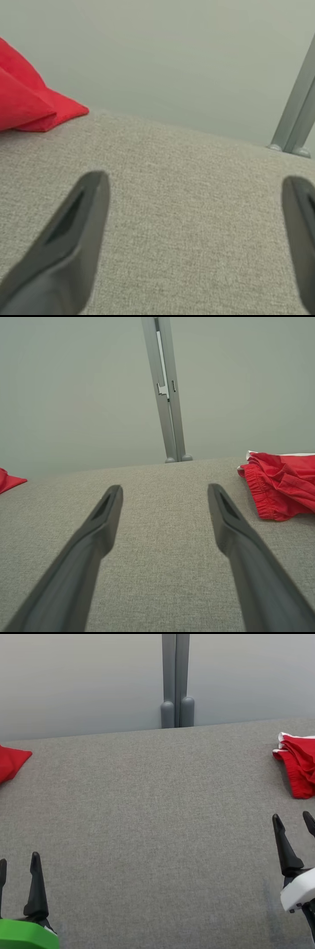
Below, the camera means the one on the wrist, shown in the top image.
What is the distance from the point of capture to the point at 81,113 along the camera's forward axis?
1.443ft

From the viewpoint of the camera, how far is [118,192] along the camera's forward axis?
1.099ft

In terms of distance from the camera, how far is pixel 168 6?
2.159 feet

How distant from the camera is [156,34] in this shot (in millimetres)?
681

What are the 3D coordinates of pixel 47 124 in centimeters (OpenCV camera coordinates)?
(-9.6, -2.9, 38.8)

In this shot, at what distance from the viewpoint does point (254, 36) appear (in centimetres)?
68.7

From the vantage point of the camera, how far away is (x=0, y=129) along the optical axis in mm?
357

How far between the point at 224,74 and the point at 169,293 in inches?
20.50

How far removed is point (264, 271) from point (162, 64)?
0.48 metres

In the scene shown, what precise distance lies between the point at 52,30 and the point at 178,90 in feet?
0.72

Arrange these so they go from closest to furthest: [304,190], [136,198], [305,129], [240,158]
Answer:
[304,190], [136,198], [240,158], [305,129]

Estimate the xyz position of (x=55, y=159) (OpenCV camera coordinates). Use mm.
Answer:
(-82, 2, 355)

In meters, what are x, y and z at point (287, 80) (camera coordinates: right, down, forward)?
(0.221, -0.131, 0.727)

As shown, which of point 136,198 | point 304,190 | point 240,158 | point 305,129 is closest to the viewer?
point 304,190

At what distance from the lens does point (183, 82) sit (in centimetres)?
72.5

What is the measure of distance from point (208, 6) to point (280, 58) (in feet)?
0.49

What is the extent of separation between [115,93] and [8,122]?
0.40 meters

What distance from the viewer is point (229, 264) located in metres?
0.29

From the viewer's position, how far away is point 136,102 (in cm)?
74.6

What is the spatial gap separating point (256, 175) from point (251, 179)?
11 millimetres

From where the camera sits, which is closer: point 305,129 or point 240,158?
point 240,158

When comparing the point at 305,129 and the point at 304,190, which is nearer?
the point at 304,190
